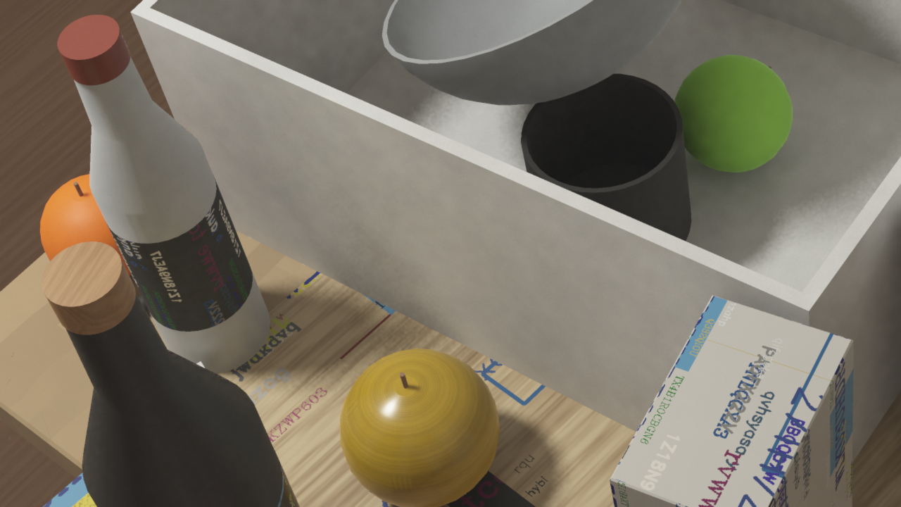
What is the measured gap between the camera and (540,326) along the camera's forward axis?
906 mm

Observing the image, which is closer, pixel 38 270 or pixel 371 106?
pixel 371 106

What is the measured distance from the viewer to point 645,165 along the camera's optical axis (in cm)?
102.6

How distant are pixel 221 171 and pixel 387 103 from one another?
0.14m

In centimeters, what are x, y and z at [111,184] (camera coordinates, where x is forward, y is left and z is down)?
(88.5, 16.7, -3.4)

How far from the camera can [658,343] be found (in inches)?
33.25

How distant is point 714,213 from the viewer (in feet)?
3.29

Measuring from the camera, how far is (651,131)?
99.9 cm

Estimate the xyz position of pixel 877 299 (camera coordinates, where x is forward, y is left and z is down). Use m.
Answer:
(0.819, -0.195, 0.021)

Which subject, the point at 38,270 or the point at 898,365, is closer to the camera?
the point at 898,365

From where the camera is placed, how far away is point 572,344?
0.90 m

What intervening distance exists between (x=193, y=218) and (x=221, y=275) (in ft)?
0.16

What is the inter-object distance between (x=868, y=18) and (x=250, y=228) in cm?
38.0

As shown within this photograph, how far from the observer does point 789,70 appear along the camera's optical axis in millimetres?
1064

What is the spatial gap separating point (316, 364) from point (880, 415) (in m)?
0.30

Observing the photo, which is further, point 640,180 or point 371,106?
point 640,180

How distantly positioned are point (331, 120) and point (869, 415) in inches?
11.94

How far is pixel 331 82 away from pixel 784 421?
46.6 cm

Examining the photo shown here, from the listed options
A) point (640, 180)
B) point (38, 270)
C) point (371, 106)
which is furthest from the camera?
point (38, 270)

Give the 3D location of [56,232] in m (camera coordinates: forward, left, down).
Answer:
(1.012, 0.222, -0.012)

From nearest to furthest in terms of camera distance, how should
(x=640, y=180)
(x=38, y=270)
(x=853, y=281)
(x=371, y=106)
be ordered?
(x=853, y=281) → (x=371, y=106) → (x=640, y=180) → (x=38, y=270)

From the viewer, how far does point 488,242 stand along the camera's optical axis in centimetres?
87.6

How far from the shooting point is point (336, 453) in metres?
0.95
